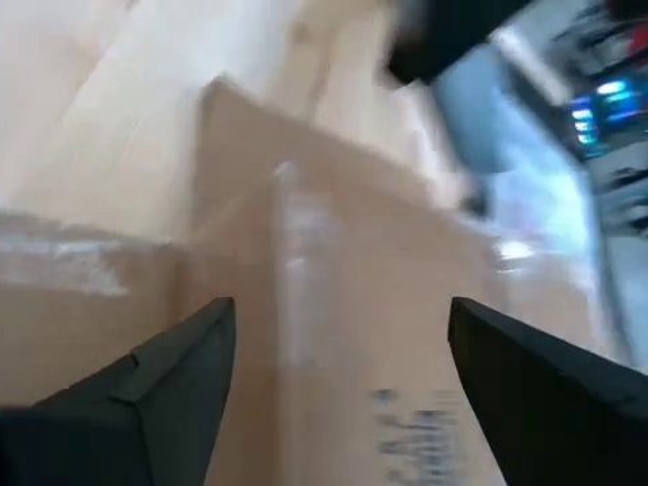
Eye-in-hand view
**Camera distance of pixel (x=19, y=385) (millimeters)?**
Pixel (x=19, y=385) sits about 148 mm away.

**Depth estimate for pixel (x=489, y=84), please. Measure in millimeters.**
Around 181 mm.

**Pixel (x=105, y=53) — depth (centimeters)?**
Looks like 21.3 cm.

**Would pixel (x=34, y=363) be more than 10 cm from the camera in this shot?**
yes

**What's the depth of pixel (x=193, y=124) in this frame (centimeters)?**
It's 23.3 cm away.

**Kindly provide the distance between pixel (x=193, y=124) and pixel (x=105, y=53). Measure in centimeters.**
The distance is about 5.4 cm.

